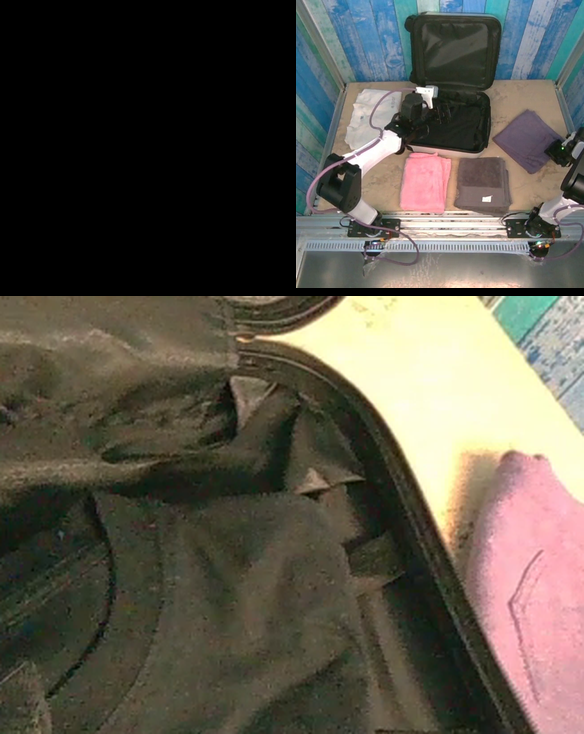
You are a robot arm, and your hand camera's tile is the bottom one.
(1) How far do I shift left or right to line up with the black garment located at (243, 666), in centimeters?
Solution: Left: 5 centimeters
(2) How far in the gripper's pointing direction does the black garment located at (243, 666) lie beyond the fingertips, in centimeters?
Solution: 14 centimeters
